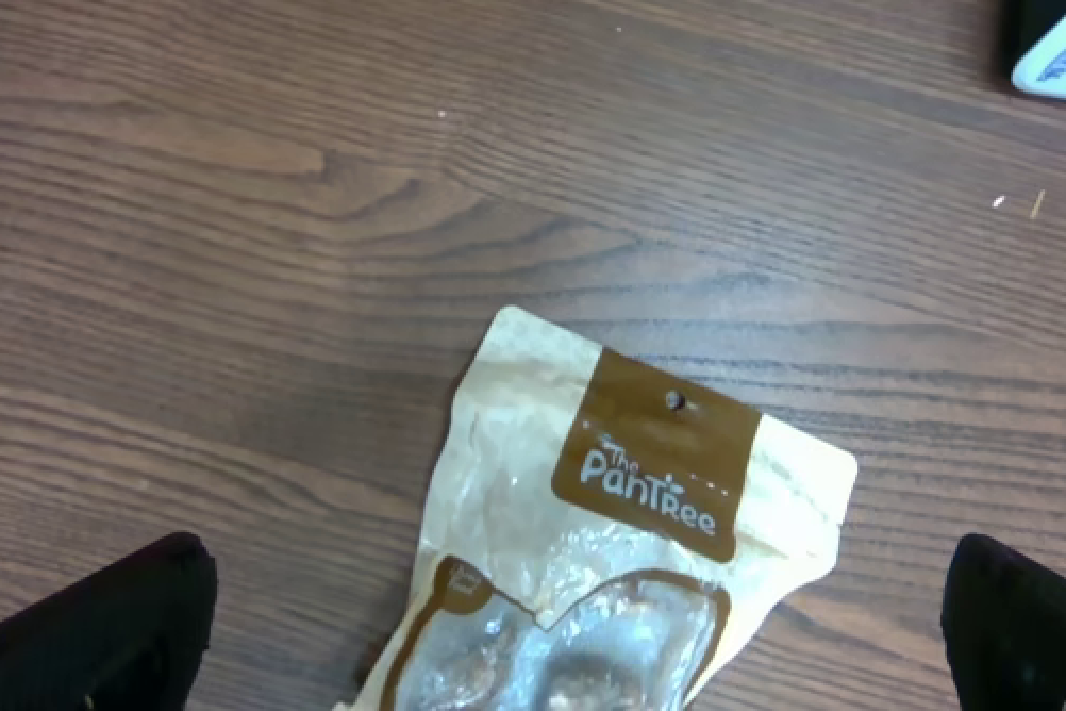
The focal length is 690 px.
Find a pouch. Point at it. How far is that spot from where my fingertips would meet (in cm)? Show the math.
Where the fingertips would meet: pixel (563, 574), depth ~ 9.5 cm
Pouch: pixel (620, 509), depth ~ 24.6 cm
Forward = object depth - fingertip depth = 24.6 - 9.5 = 15.1 cm
Right of the fingertips ~ 1.9 cm
Down from the fingertips ~ 3.0 cm
Distance = sqrt(forward**2 + right**2 + down**2) = sqrt(15.1**2 + 1.9**2 + 3.0**2) = 15.5 cm
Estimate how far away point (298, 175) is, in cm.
28.3
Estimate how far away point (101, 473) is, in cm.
27.2
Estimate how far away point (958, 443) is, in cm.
28.3
